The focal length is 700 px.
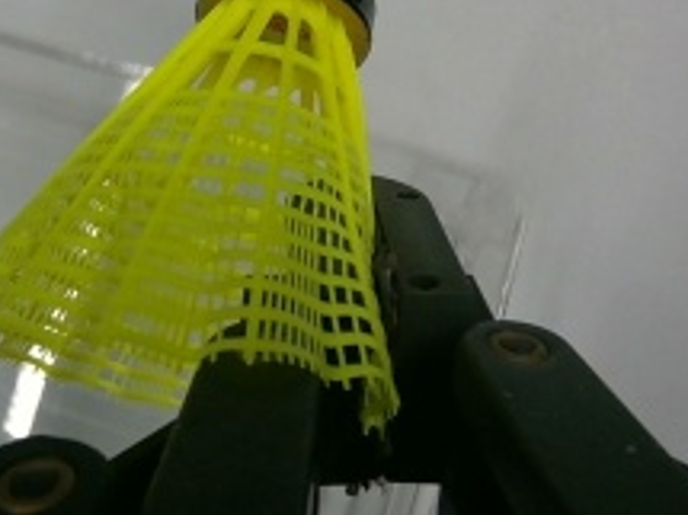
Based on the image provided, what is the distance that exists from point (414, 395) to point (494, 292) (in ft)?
0.620

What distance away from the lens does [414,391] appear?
0.080 metres

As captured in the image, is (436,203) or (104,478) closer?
(104,478)

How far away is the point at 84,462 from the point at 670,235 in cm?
25.0

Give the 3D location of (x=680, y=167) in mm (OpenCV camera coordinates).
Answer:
(124, -34, 266)

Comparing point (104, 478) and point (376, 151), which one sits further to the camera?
point (376, 151)

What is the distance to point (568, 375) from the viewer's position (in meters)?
0.072

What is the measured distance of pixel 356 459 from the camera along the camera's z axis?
0.079 meters

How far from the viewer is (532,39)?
0.879 ft

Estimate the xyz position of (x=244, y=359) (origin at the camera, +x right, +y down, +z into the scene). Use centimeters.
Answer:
(-1.0, 1.1, 7.3)

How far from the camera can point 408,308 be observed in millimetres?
82

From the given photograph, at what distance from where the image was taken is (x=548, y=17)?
0.269 meters

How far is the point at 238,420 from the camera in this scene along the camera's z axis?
2.52 inches

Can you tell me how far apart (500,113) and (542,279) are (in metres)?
0.064

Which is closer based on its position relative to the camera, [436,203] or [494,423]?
[494,423]

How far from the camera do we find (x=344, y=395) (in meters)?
0.077

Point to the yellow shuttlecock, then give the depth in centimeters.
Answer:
(225, 228), 7.8 centimeters
